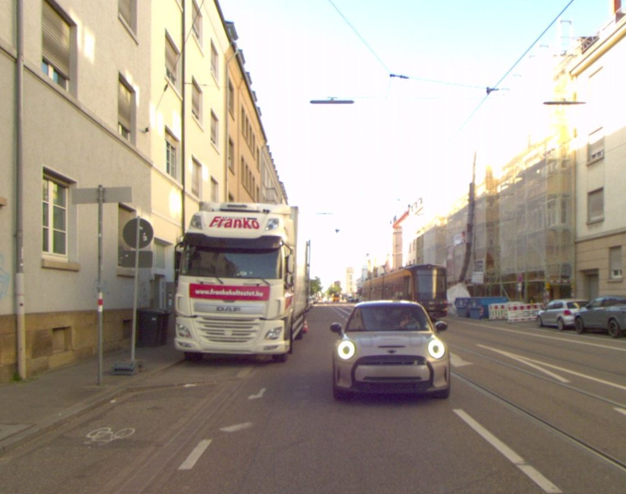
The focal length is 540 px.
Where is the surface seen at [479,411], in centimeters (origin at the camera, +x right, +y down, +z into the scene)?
(240, 234, 729)

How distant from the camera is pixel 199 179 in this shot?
24263mm

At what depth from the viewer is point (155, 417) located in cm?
739

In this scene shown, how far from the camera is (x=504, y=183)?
124 feet

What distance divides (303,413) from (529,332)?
18.0 metres

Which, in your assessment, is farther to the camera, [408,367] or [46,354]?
[46,354]

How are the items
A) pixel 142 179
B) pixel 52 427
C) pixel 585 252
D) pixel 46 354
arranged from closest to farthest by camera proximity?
pixel 52 427
pixel 46 354
pixel 142 179
pixel 585 252

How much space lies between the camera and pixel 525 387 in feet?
29.3

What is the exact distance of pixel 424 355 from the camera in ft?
23.9

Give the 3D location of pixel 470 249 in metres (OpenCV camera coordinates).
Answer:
(13.47, 0.32, 44.49)

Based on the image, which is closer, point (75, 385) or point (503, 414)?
point (503, 414)

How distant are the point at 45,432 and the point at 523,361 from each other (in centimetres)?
1027

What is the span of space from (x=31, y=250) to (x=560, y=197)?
2824 centimetres

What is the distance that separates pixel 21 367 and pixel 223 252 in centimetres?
433

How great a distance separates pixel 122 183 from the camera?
1455 centimetres

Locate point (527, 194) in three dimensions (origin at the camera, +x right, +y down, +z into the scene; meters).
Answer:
(13.70, -3.21, 33.38)

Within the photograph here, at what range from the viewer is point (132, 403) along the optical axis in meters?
8.39

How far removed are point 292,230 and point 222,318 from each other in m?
3.24

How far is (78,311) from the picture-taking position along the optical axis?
11.8 meters

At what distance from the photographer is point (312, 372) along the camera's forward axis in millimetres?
11496

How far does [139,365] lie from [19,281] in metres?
3.66

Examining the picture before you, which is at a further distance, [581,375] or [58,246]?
[58,246]

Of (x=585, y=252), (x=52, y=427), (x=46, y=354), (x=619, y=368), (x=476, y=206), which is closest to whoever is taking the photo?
(x=52, y=427)
